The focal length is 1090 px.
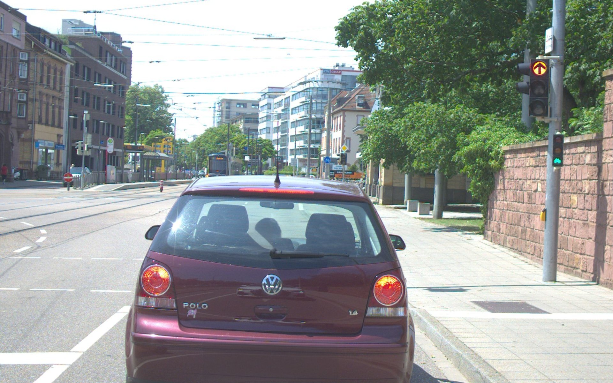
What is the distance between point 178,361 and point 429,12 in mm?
20993

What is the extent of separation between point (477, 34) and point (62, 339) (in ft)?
74.1

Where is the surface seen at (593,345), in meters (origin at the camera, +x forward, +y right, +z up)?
(9.40, 2.49, -1.35)

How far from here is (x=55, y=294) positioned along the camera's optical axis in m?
12.7

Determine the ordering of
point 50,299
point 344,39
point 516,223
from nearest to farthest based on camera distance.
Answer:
point 50,299, point 516,223, point 344,39

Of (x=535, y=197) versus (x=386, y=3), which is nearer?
(x=535, y=197)

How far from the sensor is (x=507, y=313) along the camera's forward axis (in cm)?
1168

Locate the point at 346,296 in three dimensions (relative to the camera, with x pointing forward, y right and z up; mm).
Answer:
(5761, 221, -573)

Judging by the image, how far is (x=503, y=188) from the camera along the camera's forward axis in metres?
23.1

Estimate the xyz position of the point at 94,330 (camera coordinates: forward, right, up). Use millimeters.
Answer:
(9963, -1912, -1290)

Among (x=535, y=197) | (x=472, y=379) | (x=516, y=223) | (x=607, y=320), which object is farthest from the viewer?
(x=516, y=223)

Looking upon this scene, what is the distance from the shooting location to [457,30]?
90.2 feet

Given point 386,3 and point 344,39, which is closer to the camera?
point 386,3

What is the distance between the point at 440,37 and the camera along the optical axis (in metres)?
26.9

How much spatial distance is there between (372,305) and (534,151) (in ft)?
49.6

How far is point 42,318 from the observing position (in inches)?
422

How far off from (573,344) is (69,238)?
15035mm

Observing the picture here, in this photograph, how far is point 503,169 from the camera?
74.9ft

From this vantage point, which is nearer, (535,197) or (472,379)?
(472,379)

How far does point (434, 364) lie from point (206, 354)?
3.78 meters

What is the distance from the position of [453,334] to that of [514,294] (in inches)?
171

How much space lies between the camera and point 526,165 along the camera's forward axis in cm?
2096

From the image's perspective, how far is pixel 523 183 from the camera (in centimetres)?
2115
